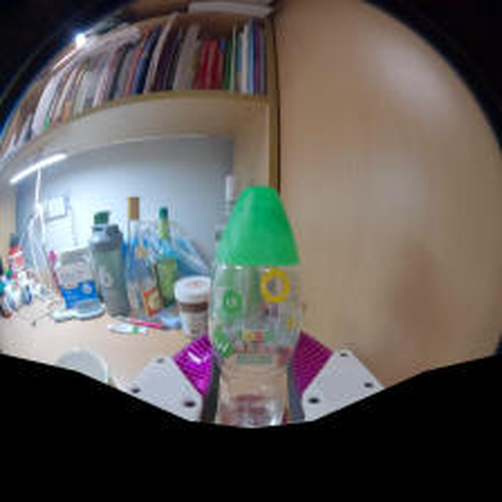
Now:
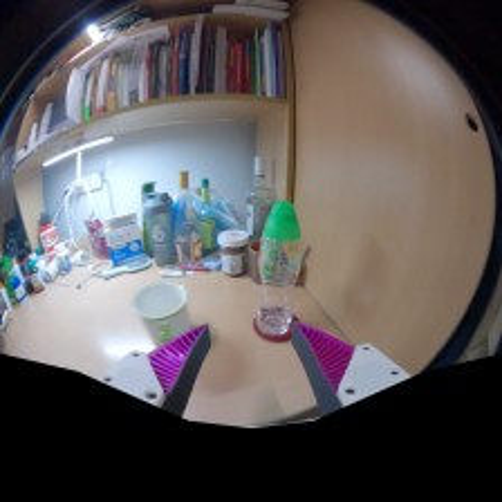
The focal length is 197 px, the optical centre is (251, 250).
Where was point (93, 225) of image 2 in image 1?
[47, 256]
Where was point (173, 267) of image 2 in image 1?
[125, 320]
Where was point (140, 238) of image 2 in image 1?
[92, 279]
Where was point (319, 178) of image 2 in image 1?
[317, 196]
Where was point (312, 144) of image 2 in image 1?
[304, 148]
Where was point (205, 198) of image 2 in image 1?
[163, 233]
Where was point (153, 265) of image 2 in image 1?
[105, 314]
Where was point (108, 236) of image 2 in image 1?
[59, 272]
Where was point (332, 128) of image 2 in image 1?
[334, 117]
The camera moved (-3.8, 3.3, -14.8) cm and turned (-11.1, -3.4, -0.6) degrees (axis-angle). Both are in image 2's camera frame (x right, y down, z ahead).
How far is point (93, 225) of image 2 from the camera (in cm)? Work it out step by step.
Same point in image 1: (47, 256)
Lens distortion: too large to triangulate
Depth ≈ 49.3 cm
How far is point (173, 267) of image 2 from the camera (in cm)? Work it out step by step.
Same point in image 1: (125, 320)
Lens distortion: too large to triangulate
Depth ≈ 54.7 cm
